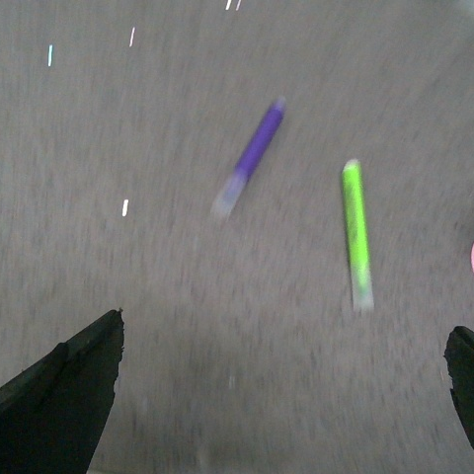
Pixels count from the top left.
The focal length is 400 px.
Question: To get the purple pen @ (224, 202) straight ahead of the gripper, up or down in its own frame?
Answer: down

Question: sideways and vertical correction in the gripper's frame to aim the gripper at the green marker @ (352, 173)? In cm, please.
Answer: 8.2 to the right; 4.9 down

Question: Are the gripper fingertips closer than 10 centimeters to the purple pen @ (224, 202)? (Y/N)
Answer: N

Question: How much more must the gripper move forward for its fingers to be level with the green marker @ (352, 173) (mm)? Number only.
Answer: 248

